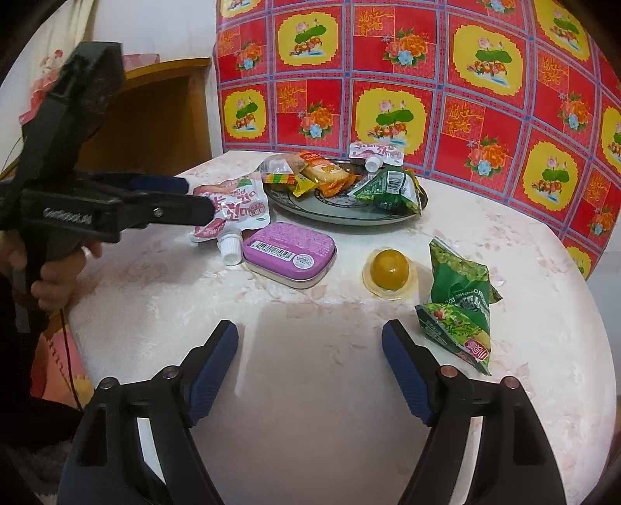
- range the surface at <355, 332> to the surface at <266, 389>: 6 cm
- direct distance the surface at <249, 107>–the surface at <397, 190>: 39 cm
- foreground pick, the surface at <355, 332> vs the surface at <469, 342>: the surface at <469, 342>
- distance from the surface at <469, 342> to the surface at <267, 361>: 10 cm
